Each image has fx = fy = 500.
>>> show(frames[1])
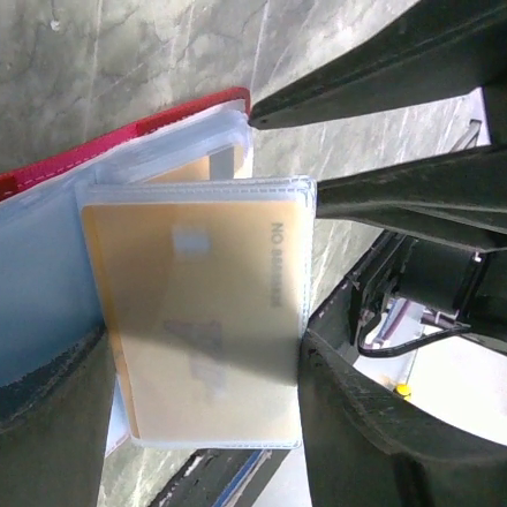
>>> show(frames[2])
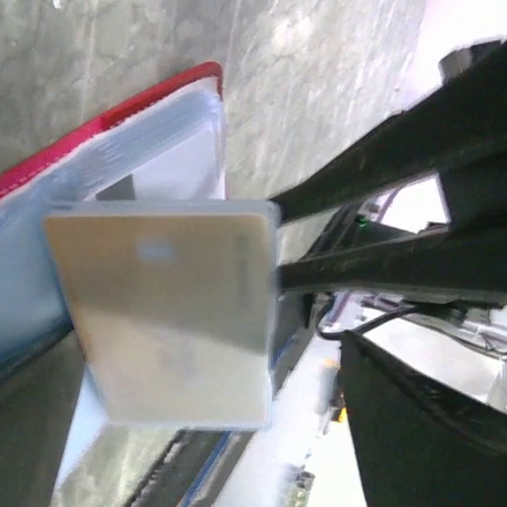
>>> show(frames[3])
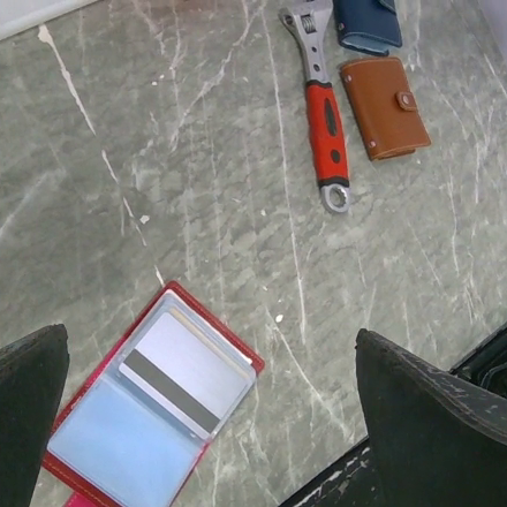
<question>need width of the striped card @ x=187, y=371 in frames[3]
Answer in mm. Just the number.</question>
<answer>57</answer>
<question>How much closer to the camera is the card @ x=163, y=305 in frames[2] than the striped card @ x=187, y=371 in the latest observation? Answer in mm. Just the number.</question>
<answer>237</answer>
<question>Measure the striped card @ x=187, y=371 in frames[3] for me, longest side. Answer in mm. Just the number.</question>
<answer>87</answer>
